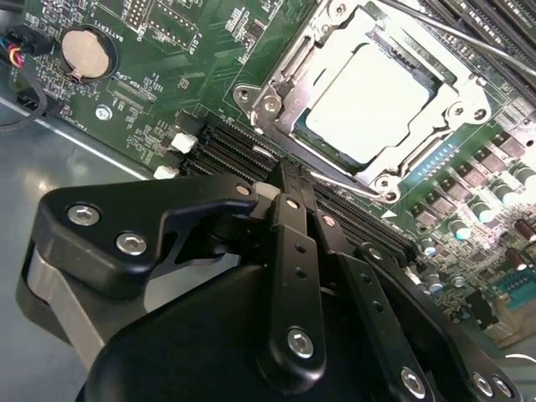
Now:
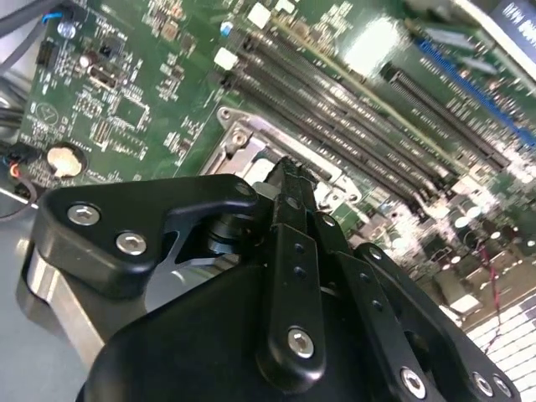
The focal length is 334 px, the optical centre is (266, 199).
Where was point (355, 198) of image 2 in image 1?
[483, 114]
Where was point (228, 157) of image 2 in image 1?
[317, 46]
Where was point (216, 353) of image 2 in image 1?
on the gripper
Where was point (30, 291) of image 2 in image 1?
on the gripper
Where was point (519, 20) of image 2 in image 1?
out of view
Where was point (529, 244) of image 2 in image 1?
out of view
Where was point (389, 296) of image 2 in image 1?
on the gripper
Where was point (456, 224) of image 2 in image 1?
out of view
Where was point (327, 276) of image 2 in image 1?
on the gripper
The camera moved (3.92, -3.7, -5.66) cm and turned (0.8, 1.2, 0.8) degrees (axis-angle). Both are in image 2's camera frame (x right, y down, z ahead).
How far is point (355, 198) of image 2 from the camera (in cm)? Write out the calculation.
Match in image 1: (483, 114)
Lens distortion: small
Corrected for the turn = (483, 114) rotated by (-0.8, -1.2, -0.8) degrees = (471, 117)
Shift in x = 471 - 355 = 116 px
Pixels from centre = 471 - 266 = 205 px
Depth = (focal length · move right - pixels from centre · move ahead) / shift = (334 · 3.92 - 205 · (-5.66)) / 116 = (1309.28 - (-1160.3)) / 116 = 2469.58 / 116 = 21.3 cm
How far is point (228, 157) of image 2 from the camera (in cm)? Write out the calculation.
Match in image 1: (317, 46)
Lens distortion: small
Corrected for the turn = (317, 46) rotated by (-0.8, -1.2, -0.8) degrees = (307, 51)
Shift in y = 51 - 157 = -106 px
Pixels from centre = 51 - 199 = -148 px
Depth = (focal length · move down - pixels from centre · move ahead) / shift = (334 · (-3.7) - (-148) · (-5.66)) / (-106) = (-1235.8 - 837.68) / (-106) = -2073.48 / (-106) = 19.6 cm
